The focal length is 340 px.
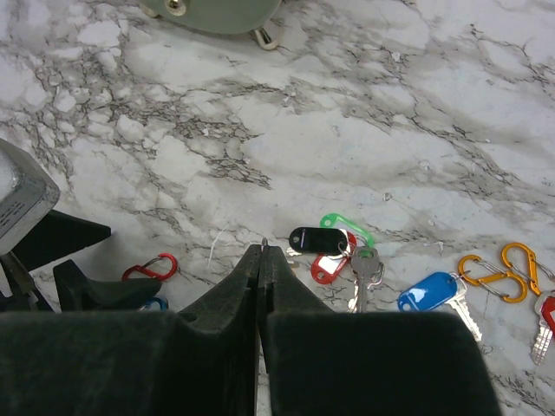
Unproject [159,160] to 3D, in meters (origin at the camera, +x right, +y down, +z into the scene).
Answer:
(-0.118, -0.048, 0.336)

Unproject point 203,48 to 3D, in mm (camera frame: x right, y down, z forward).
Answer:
(-84, -179, 375)

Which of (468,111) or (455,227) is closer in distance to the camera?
(455,227)

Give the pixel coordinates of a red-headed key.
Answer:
(547, 316)

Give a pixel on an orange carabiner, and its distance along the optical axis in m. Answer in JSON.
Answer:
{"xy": [496, 277], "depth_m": 0.259}

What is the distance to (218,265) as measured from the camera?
295mm

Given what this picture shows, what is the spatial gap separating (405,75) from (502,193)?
0.466 feet

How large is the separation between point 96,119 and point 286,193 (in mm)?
225

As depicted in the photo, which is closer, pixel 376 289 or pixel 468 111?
pixel 376 289

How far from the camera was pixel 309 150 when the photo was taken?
0.319 meters

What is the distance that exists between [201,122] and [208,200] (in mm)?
85

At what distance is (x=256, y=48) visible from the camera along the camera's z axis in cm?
36.6

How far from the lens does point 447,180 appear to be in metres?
0.293

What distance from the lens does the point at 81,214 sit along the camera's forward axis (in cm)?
32.9

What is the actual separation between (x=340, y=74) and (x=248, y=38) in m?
0.111

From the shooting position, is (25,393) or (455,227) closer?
(25,393)

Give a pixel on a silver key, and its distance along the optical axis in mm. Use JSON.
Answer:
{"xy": [365, 270], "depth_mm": 270}

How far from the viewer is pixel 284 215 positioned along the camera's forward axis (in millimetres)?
302

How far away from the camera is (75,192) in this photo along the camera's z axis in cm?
33.7

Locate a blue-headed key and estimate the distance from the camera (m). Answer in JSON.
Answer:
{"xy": [432, 293], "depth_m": 0.263}

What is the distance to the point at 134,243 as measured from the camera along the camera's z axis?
312 mm
